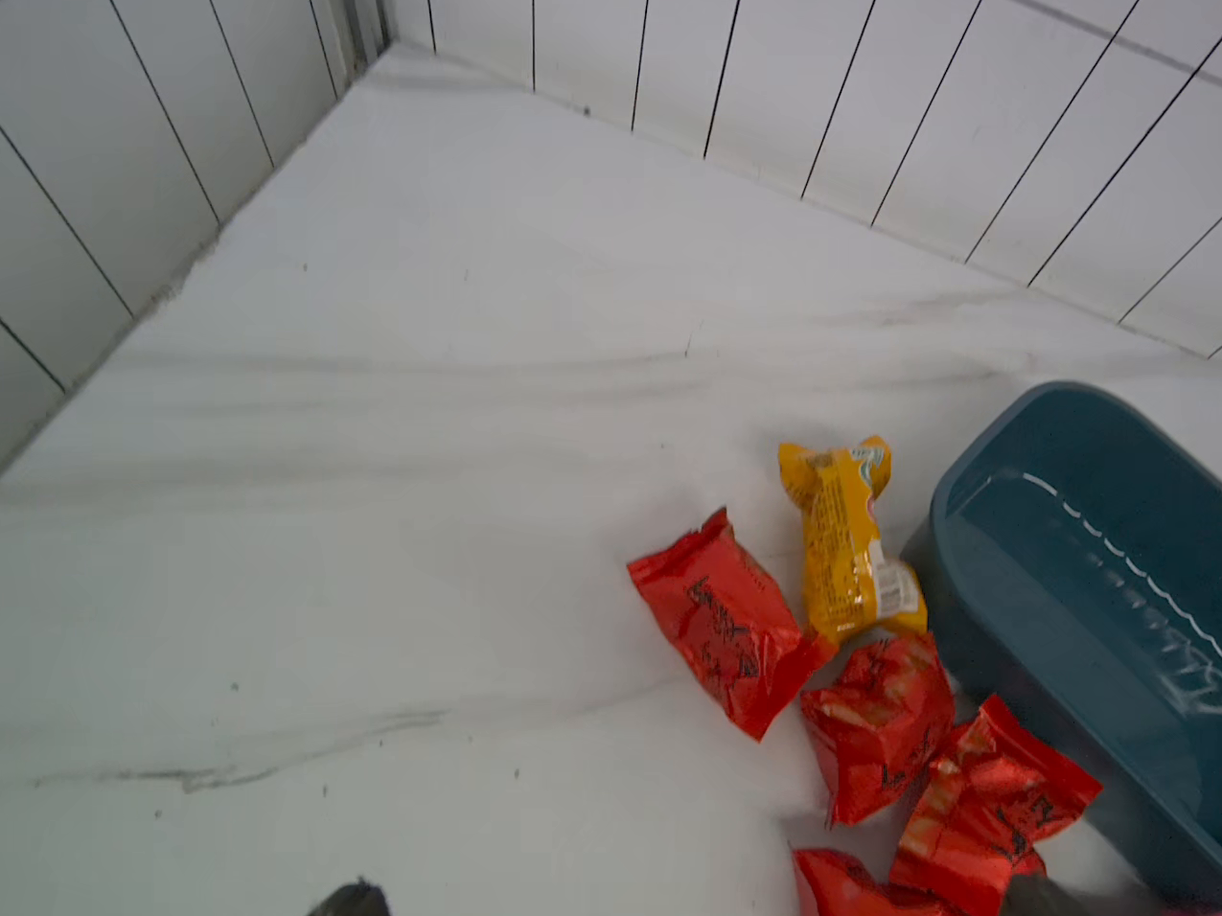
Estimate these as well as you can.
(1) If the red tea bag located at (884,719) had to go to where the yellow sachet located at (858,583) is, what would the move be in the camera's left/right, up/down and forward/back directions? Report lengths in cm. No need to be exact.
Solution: 0 left / 5 up / 3 forward
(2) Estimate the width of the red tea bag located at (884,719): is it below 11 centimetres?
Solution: Yes
